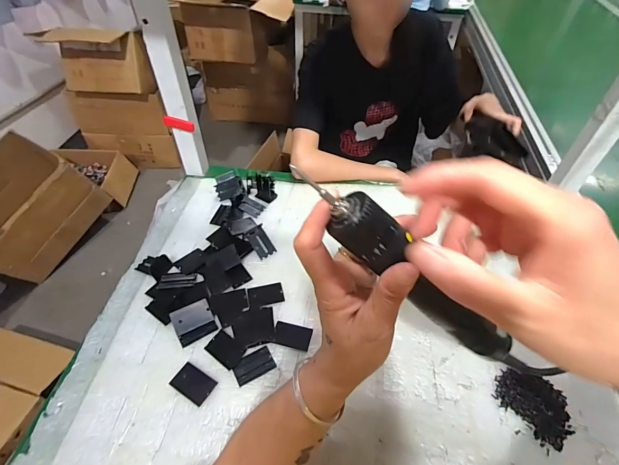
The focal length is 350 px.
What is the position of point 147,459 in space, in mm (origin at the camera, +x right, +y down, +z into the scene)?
(-189, 265, 404)

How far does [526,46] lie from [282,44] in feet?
5.251

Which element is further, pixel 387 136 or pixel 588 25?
pixel 588 25

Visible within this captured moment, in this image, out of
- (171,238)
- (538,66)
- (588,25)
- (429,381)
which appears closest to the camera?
(429,381)

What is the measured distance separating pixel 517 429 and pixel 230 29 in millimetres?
1839

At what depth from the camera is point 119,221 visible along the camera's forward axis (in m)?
1.764

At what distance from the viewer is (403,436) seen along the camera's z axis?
42.2 cm

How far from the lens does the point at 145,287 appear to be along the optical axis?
559 millimetres

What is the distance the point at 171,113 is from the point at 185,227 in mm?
222

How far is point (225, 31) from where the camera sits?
1.657 m

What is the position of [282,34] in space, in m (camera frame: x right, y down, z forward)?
(-0.157, -1.148, 2.001)

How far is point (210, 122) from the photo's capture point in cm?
235.9

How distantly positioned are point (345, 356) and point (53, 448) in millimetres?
408

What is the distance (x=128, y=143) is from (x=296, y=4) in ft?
3.703

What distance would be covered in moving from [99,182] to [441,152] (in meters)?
1.837

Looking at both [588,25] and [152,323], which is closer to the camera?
[152,323]

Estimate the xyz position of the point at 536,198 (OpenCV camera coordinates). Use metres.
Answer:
(0.096, -0.014, 0.146)

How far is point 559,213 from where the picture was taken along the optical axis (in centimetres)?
14.2

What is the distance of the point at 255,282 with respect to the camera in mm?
570

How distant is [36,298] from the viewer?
1.526m

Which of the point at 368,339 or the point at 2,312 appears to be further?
the point at 2,312

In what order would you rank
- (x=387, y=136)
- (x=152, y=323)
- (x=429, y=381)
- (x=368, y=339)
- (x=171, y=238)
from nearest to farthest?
(x=368, y=339), (x=429, y=381), (x=152, y=323), (x=171, y=238), (x=387, y=136)

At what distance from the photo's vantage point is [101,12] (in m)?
2.026
